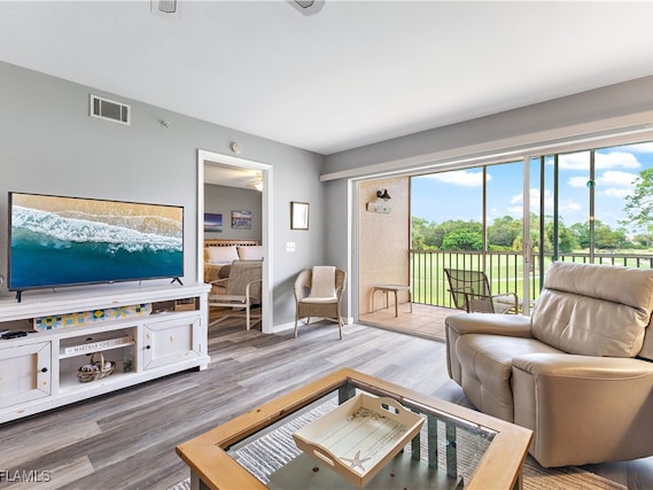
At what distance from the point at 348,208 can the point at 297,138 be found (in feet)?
3.89

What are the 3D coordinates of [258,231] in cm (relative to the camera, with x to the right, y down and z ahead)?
(-173, -36, 809)

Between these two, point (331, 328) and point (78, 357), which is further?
point (331, 328)

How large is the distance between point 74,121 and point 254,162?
5.64 ft

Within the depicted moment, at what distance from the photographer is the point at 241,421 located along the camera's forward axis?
1258 mm

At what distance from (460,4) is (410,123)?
177cm

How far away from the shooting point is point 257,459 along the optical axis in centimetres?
115

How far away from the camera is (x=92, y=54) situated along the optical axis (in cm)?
224

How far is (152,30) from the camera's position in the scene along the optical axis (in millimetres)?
1974

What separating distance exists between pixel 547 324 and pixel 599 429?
791 millimetres

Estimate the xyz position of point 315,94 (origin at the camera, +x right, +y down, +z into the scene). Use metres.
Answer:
(-0.10, -1.35, 2.80)

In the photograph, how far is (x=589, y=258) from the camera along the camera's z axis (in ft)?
9.18

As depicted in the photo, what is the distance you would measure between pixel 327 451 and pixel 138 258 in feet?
8.08

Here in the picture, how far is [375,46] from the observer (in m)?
2.07

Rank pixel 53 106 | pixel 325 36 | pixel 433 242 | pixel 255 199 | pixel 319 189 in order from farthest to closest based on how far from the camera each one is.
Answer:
pixel 255 199 → pixel 433 242 → pixel 319 189 → pixel 53 106 → pixel 325 36

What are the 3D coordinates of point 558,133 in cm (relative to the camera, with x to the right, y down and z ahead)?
(206, -99, 268)

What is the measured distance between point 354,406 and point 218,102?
9.40 feet

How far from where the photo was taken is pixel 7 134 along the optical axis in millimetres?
2370

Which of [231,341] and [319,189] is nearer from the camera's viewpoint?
[231,341]

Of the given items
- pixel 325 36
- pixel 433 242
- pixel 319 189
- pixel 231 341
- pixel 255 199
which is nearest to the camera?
pixel 325 36

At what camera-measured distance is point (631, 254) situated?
8.74 feet

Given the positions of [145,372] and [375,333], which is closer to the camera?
[145,372]

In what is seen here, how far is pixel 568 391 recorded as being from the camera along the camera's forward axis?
145 centimetres
